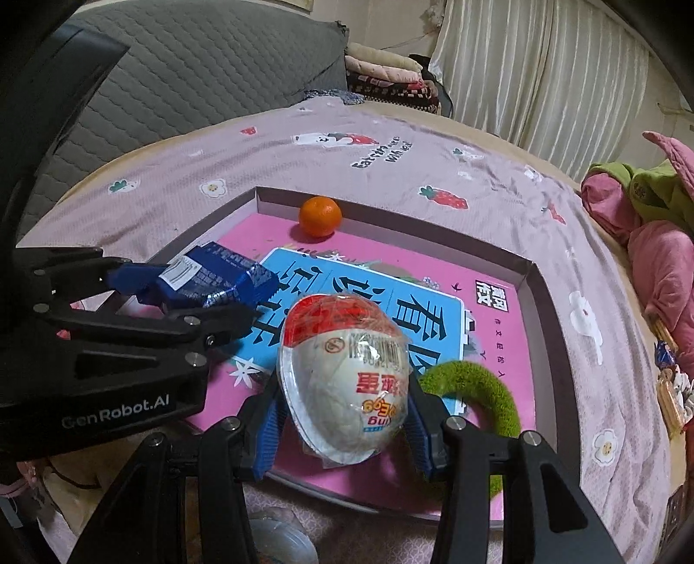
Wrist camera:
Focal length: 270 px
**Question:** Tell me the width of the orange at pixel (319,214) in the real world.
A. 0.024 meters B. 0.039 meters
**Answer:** B. 0.039 meters

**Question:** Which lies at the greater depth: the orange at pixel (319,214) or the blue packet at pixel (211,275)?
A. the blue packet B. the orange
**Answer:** B. the orange

